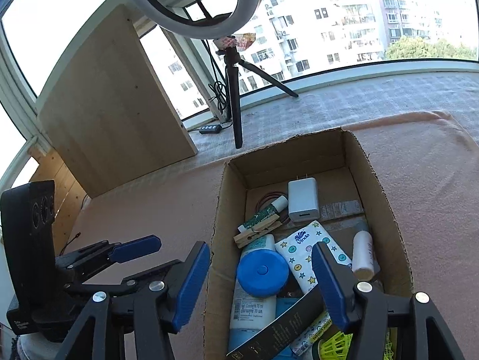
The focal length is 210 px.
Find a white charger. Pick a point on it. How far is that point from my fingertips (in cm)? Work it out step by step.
Where the fingertips would meet: at (261, 249), depth ≈ 12.9 cm
White charger: at (302, 190), depth ≈ 24.4 cm
Forward = object depth − fingertip depth = 24.4 − 12.9 = 11.5 cm
Right of the fingertips ≈ 5.0 cm
Down from the fingertips ≈ -3.7 cm
Distance = √(forward² + right² + down²) = √(11.5² + 5.0² + (-3.7)²) = 13.1 cm
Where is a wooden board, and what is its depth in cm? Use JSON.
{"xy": [107, 116], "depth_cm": 39.2}
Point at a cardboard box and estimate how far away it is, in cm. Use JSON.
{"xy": [330, 156], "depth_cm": 26.5}
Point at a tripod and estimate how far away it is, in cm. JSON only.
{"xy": [231, 56], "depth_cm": 32.8}
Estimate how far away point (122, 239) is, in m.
0.380
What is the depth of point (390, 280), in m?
0.153
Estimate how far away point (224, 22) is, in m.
0.241
